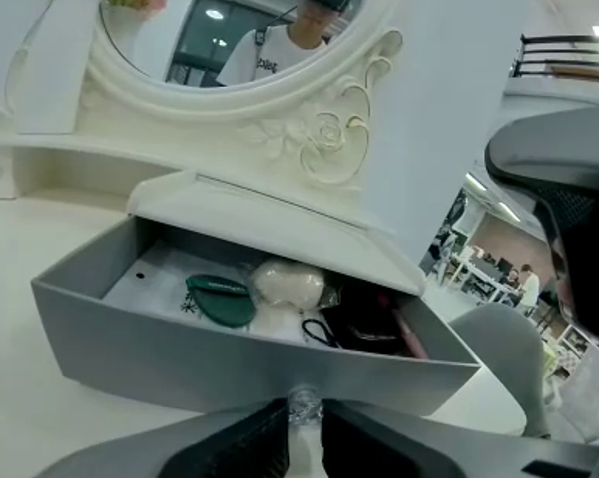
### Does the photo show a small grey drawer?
Yes

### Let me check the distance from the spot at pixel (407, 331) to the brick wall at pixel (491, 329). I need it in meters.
Not in this picture

